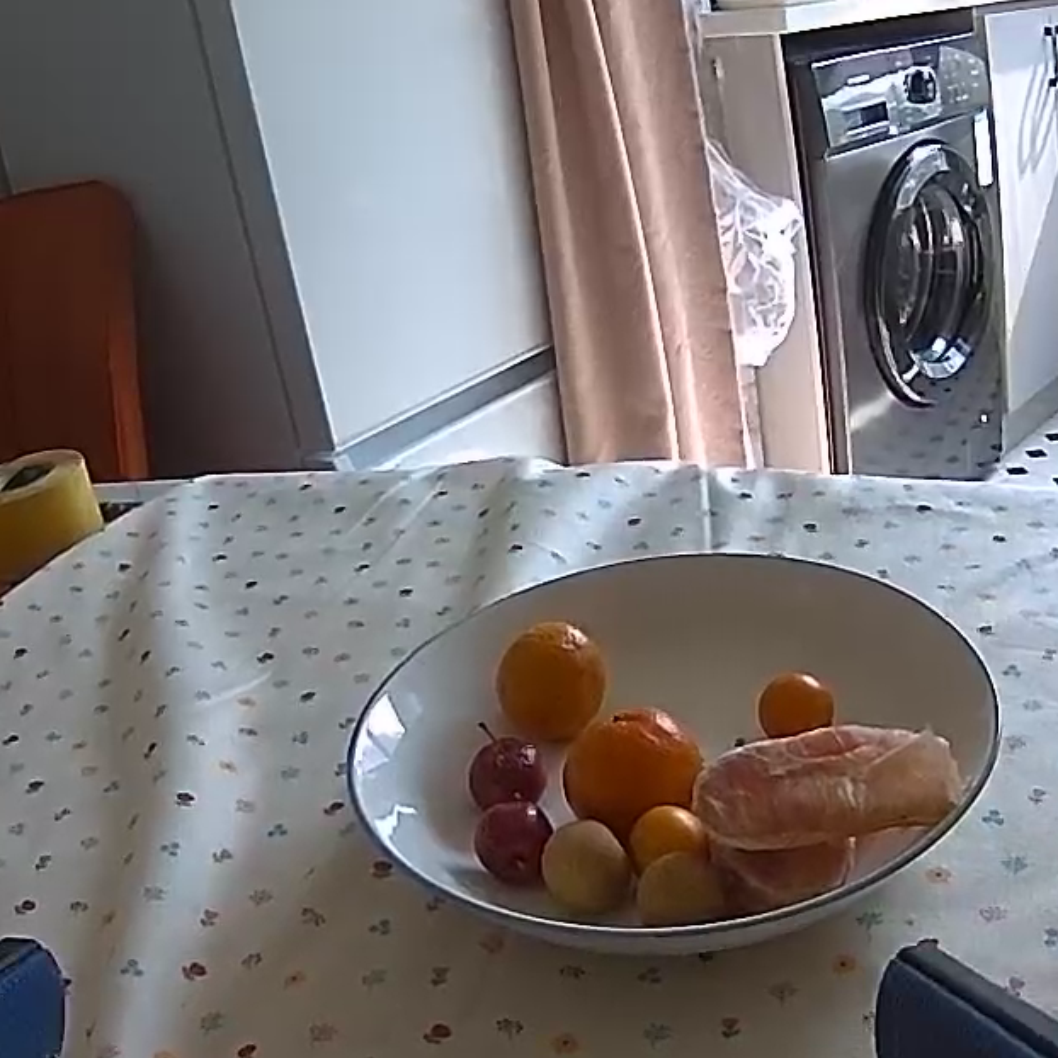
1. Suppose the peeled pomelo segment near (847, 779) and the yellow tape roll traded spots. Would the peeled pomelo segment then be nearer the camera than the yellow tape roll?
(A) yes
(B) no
(B)
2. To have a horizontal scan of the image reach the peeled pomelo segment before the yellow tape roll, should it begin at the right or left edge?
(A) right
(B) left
(A)
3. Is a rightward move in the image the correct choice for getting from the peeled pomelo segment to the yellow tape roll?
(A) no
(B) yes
(A)
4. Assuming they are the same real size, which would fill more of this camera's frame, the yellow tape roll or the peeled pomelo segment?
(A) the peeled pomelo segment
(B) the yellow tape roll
(A)
